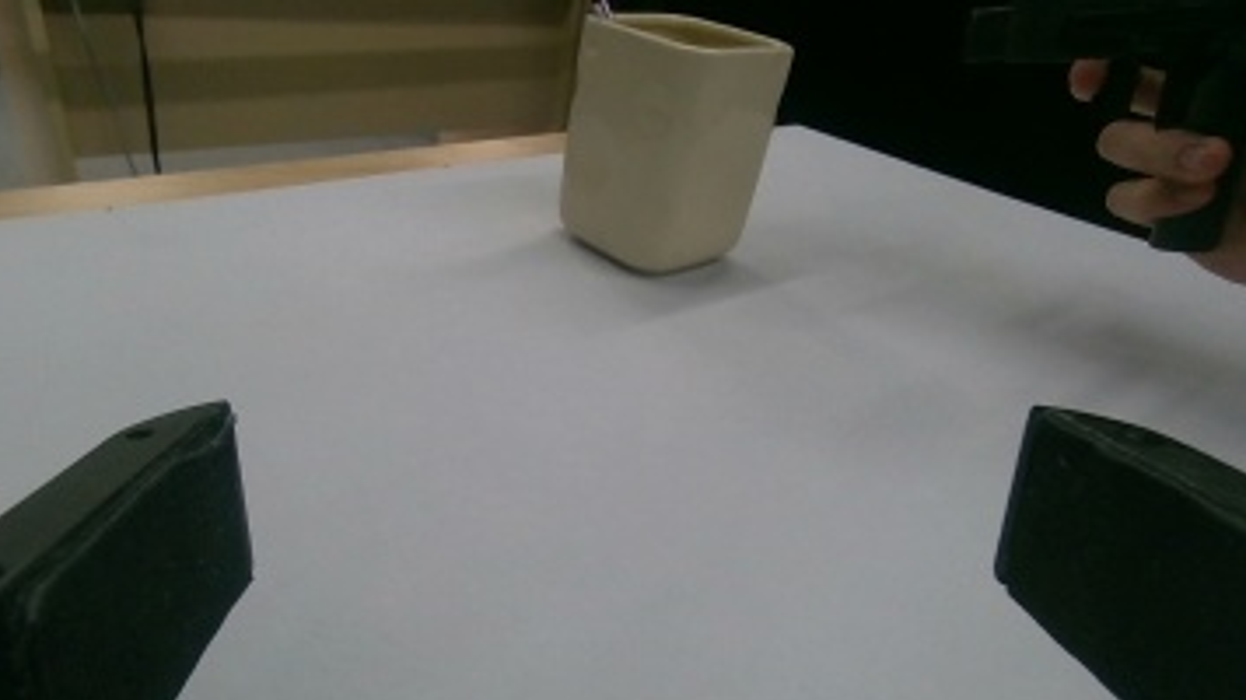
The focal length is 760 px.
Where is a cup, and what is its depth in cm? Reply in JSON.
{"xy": [684, 78], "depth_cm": 32.6}
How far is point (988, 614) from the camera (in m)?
0.221
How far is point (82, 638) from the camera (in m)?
0.061
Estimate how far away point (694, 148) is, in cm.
34.4
